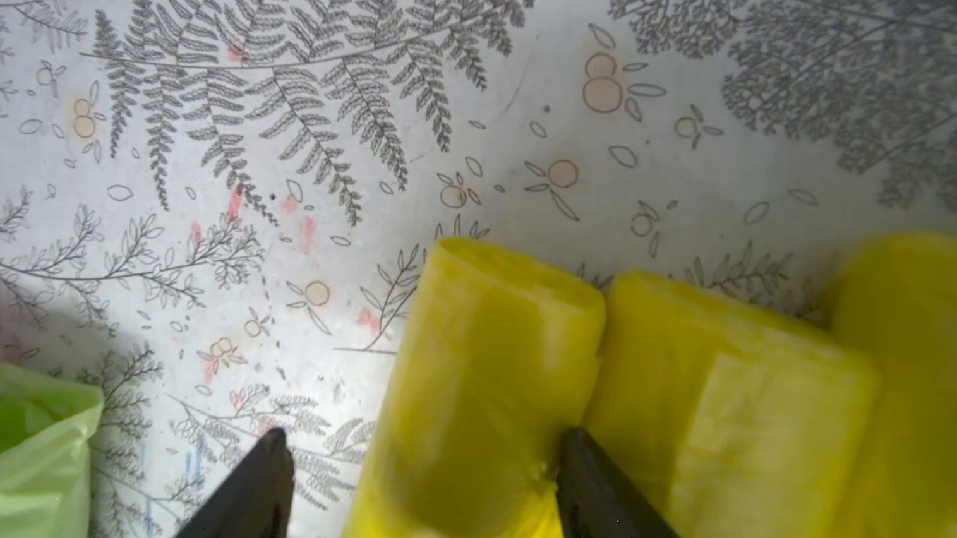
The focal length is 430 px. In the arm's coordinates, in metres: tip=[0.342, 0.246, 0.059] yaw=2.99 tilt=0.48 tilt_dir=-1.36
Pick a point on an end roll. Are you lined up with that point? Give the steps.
End roll: pixel (481, 355)
Spot straight below the gripper: (427, 451)
Error right in the image ≈ 0.013 m
Error up in the image ≈ 0.022 m
Image right, in the arm's axes = (cos(yaw), sin(yaw)) = (cos(2.99), sin(2.99)) = (-0.989, 0.151)
Image up, in the arm's axes = (-sin(yaw), cos(yaw)) = (-0.151, -0.989)
Move = error right · image right + error up · image up = 0.013 · (-0.989, 0.151) + 0.022 · (-0.151, -0.989) = (-0.016, -0.020) m
New position = tip + move = (0.342, 0.246) + (-0.016, -0.020) = (0.326, 0.226) m
Length of the move = √((-0.016)² + (-0.020)²) = 0.026 m
Lined up (within 0.02 m)? 0.026 ≥ 0.02, so no
